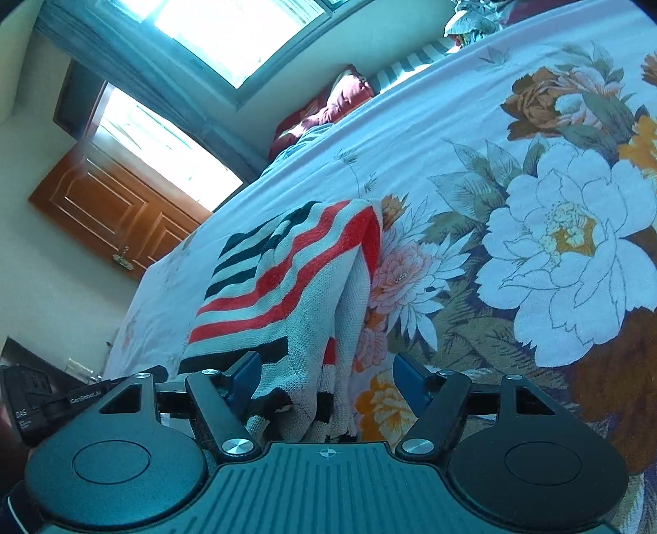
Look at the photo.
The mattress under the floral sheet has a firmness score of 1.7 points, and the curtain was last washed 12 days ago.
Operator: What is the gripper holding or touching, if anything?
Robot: Nothing clearly held
Operator: Which of the wooden door near (115, 209) and the spot at (429, 196) is at the greater distance from the camera?
Robot: the wooden door near (115, 209)
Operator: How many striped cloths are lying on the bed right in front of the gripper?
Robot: One
Operator: How much distance lies between the wooden door near (115, 209) and the spot at (322, 283), point to point?
Robot: 259.6 centimetres
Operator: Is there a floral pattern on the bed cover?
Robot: Yes
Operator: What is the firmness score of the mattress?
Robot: 1.7 points
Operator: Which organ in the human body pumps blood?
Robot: The heart
